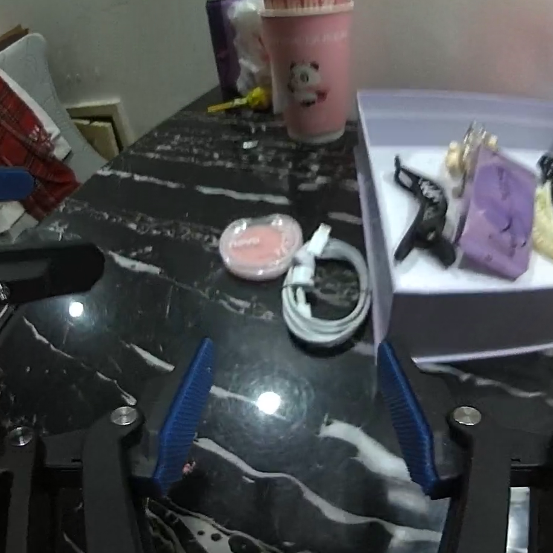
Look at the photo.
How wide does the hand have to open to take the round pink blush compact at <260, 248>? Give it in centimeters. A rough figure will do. To fit around the round pink blush compact at <260, 248>, the fingers should spread 6 cm.
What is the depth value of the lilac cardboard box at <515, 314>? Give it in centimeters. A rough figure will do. The lilac cardboard box at <515, 314> appears at a camera distance of 15 cm.
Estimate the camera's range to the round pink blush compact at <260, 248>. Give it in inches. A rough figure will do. From the lens, the round pink blush compact at <260, 248> is about 10 in away.
